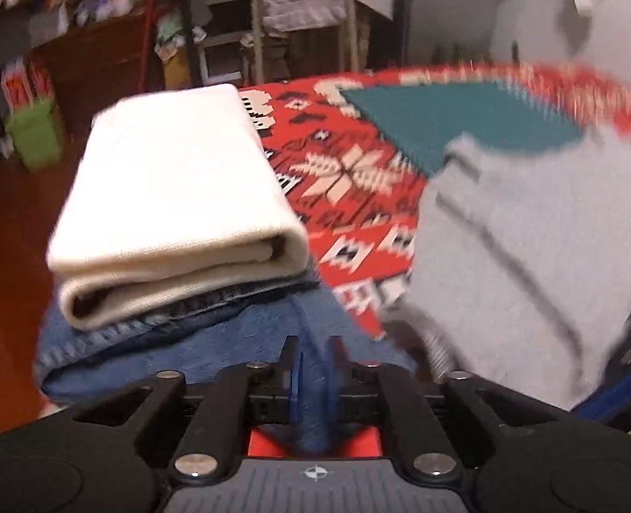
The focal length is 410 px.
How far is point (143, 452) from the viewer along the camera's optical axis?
0.206ft

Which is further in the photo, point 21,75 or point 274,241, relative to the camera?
point 21,75

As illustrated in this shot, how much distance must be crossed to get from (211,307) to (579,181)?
13.67 inches

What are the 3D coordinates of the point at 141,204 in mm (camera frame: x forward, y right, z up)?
(177, -82, 24)

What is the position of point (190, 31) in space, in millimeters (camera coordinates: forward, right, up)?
(1311, -474, 850)

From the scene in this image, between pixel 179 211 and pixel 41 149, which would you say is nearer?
pixel 179 211

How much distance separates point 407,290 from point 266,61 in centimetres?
159.8

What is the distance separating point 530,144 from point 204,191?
0.364m

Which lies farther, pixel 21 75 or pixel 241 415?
pixel 21 75

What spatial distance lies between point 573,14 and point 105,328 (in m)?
1.861

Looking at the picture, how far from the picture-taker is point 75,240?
157mm

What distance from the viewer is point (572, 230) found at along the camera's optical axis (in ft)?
0.930

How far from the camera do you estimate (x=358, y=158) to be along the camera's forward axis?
0.338 metres

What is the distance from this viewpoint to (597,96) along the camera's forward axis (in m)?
0.562

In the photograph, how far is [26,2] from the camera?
105.6cm

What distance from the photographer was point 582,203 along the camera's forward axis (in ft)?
1.008

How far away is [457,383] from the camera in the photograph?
87 mm

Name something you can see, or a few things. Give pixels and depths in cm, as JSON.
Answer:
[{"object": "red patterned blanket", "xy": [344, 178], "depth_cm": 31.6}]
